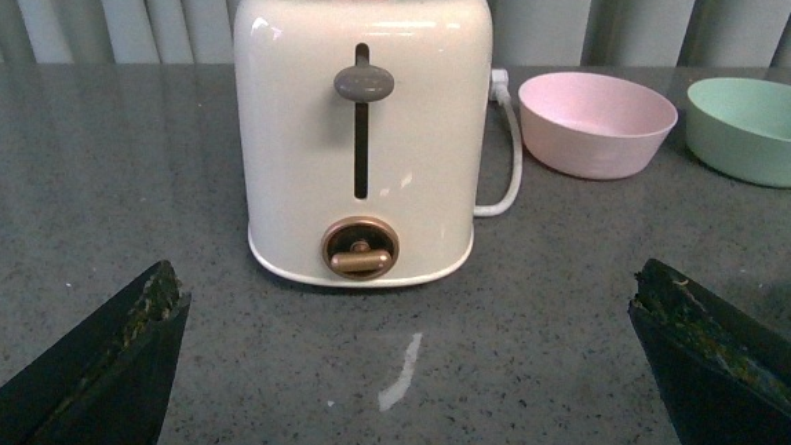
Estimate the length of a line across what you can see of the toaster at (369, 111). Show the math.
True size: about 11.9 cm
Endpoints: (239, 111), (485, 111)
Apparent size = 485 - 239 = 246 px
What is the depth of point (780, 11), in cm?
58.4
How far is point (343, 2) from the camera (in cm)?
24.0
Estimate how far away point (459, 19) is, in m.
0.241
